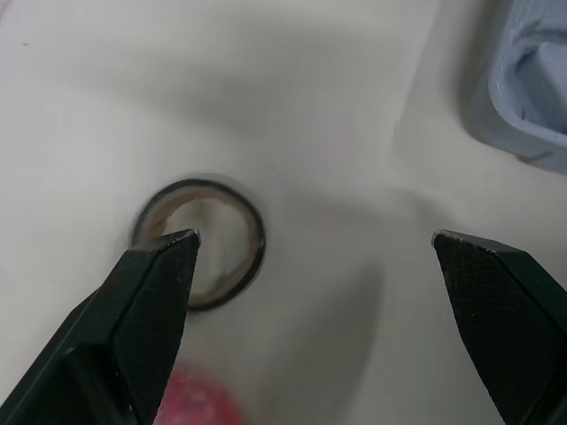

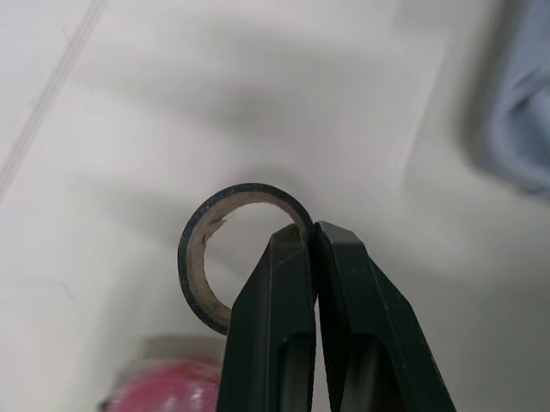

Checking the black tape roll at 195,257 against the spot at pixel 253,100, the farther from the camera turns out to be the spot at pixel 253,100.
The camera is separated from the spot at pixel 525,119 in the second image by 12.9 cm.
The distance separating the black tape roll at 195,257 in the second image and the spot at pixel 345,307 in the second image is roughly 7.1 cm.
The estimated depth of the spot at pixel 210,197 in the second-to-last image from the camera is 11.8 cm.
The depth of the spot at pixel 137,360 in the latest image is 12.7 cm.
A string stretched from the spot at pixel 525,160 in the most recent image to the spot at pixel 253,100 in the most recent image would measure 11.1 cm.
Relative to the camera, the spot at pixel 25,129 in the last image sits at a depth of 15.5 cm.
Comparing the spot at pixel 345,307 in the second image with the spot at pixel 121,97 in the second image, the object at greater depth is the spot at pixel 121,97 in the second image.
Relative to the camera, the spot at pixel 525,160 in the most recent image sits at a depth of 12.6 cm.
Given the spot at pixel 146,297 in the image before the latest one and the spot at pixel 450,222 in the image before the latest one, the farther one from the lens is the spot at pixel 450,222 in the image before the latest one.
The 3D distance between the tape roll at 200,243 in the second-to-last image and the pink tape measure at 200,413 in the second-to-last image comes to 4.9 cm.
